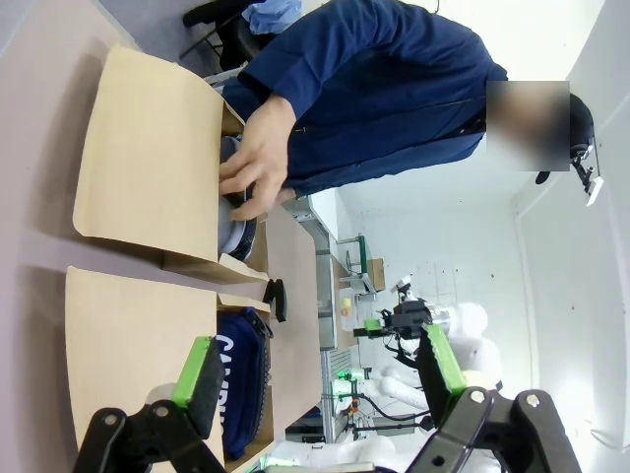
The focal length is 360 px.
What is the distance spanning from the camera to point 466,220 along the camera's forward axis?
3563 millimetres

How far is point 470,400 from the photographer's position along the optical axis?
95 mm

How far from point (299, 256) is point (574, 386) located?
8.770 feet

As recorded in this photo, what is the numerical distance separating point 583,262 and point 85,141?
3002mm

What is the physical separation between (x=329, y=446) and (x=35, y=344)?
96.3 cm

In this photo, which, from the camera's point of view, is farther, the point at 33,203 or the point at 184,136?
the point at 184,136

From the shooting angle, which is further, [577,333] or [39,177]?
[577,333]

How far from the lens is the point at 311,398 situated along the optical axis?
1.043m

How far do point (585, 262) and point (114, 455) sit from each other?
118.00 inches

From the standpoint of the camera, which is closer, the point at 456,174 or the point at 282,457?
the point at 282,457

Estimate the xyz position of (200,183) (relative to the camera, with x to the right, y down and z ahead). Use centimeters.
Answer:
(-13.8, -6.9, 40.8)

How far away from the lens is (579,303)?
224.2 cm

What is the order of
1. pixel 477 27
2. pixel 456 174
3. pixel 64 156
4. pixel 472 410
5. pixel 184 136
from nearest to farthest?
pixel 472 410
pixel 64 156
pixel 184 136
pixel 477 27
pixel 456 174

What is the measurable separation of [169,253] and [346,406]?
2086 mm

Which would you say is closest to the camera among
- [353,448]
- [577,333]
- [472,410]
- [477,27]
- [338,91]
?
[472,410]

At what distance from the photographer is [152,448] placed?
3.46 inches

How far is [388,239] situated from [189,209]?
3.484 metres

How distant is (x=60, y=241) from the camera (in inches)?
10.97

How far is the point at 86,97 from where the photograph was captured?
0.314 m

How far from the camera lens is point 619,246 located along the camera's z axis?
1.745 m

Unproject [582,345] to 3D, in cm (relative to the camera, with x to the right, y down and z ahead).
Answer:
(208.2, 80.8, 214.5)

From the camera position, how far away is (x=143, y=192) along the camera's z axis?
1.100ft

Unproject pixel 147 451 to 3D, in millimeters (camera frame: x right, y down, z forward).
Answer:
(-52, 65, 88)
